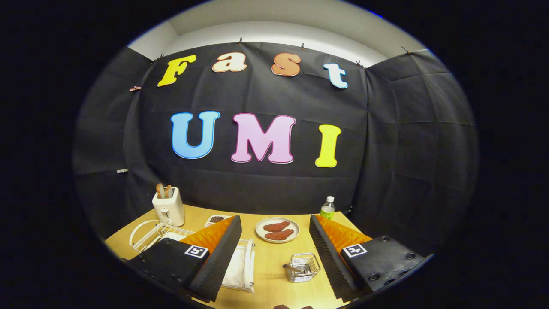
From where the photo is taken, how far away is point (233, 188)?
752mm

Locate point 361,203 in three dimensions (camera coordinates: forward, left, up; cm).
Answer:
(90.4, -64.5, -38.6)

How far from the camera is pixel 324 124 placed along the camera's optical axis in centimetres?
81.4

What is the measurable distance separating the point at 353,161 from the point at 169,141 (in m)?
1.22

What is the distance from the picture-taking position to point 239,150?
73.6cm

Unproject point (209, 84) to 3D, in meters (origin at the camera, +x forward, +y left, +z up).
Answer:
(0.654, 0.413, 0.524)

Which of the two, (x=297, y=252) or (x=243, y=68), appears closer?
(x=297, y=252)

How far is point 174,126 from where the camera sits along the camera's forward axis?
645 mm

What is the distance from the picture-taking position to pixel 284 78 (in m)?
0.73

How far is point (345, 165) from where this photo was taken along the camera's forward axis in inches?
34.76

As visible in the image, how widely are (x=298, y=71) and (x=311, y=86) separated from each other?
14.8 centimetres

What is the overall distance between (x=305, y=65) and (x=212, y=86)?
0.63 meters

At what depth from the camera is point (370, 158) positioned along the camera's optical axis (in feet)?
2.89

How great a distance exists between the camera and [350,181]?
35.86 inches

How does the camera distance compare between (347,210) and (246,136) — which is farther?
(347,210)

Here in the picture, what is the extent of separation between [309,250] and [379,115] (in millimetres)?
1070

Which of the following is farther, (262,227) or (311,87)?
(311,87)
